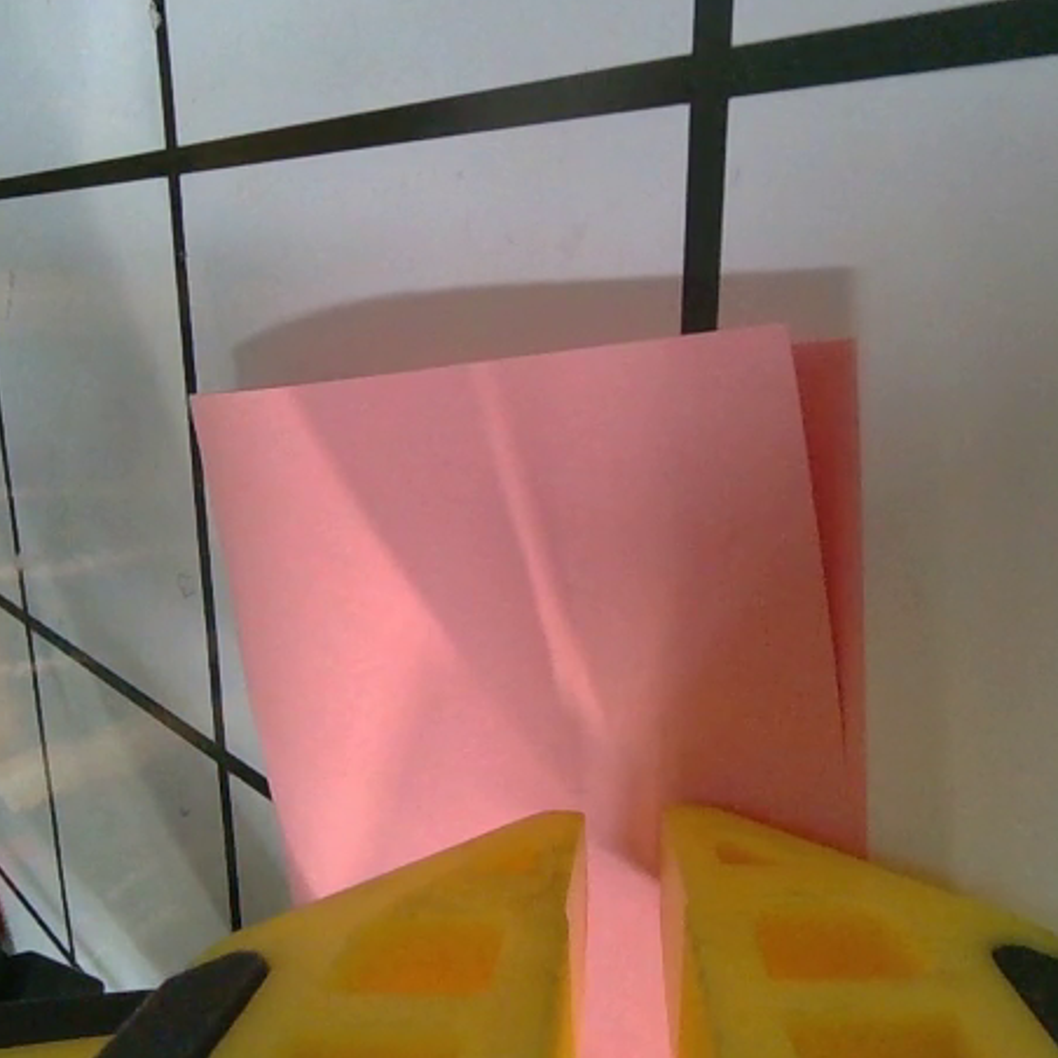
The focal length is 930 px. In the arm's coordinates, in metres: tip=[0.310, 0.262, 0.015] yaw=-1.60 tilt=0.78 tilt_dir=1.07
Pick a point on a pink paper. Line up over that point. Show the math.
Pink paper: at (527, 576)
Where the gripper would land: (642, 845)
Gap right in the picture ≈ -0.014 m
Gap up in the picture ≈ 0.028 m
Picture right, in the arm's axes = (cos(yaw), sin(yaw)) = (cos(-1.60), sin(-1.60)) = (-0.029, -1.000)
Picture up, in the arm's axes = (-sin(yaw), cos(yaw)) = (1.000, -0.029)
Move = gap right × picture right + gap up × picture up = -0.014 × (-0.029, -1.000) + 0.028 × (1.000, -0.029) = (0.028, 0.013) m
Target = tip + move = (0.310, 0.262) + (0.028, 0.013) = (0.338, 0.275) m
Length of the move = √(0.028² + 0.013²) = 0.031 m
Lined up before moving (within 0.02 m)? 0.031 ≥ 0.02, so no
